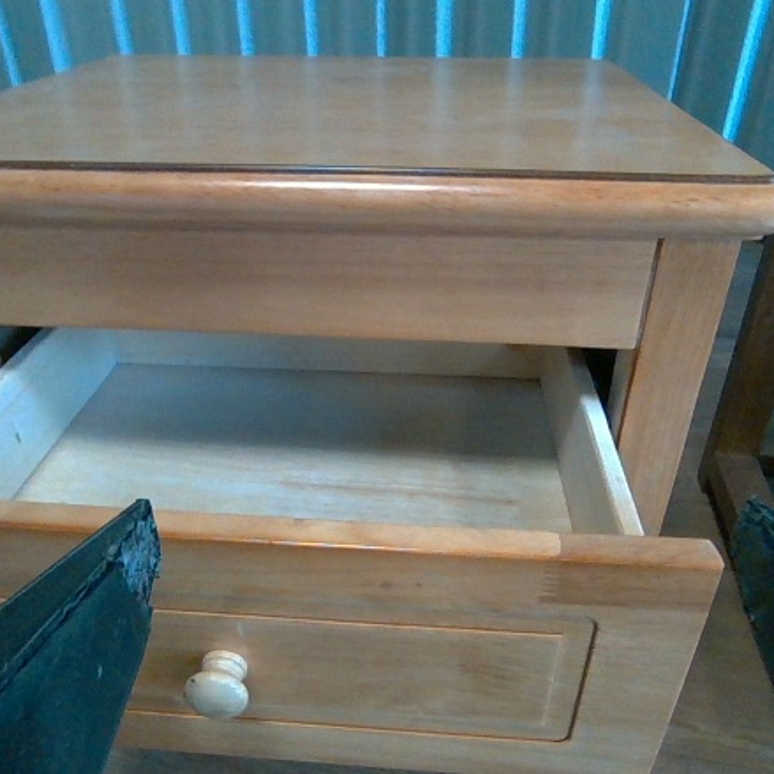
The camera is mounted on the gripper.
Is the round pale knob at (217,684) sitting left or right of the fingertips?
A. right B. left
B.
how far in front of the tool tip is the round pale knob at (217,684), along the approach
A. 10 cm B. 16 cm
A.
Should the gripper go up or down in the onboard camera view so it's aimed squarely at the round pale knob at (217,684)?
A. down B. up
A.
